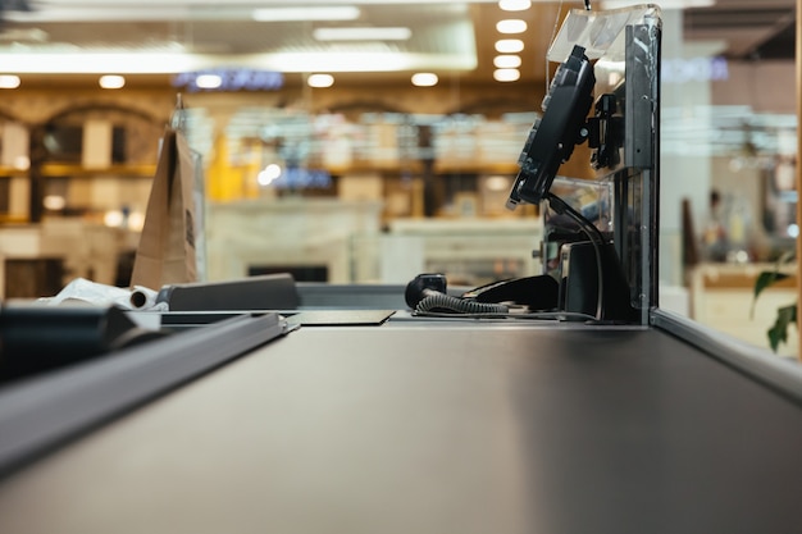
Operator: Tell me the distance from the viewpoint to the cable seen at (510, 315). Reply in plain English.
Robot: Roughly 1.78m from the viewpoint.
Operator: Which one is deeper in the image, the brown paper bag seen at (169, 219) or point (629, 106)? Reply in plain English.
Robot: The more distant is the brown paper bag seen at (169, 219).
Operator: Which of the black plastic cord seen at (458, 305) and point (22, 397) is at the greater distance from the camera? Reply in plain English.
Robot: I think the black plastic cord seen at (458, 305).
Operator: What's the distance to point (10, 438) from the camera position? Reply in plain English.
Robot: Looks like 1.09m.
Operator: How far off is the black plastic cord seen at (458, 305) from the cable seen at (510, 315)? Reply in plain English.
Robot: Straight line: 0.08m.
Operator: Find the distance between point (149, 256) and the camera. Reply in plain English.
Robot: It's 2.22m away.
Operator: what is distance between point (629, 106) and the brown paper bag seen at (169, 219)
Reply in plain English.
Robot: About 0.90m apart.
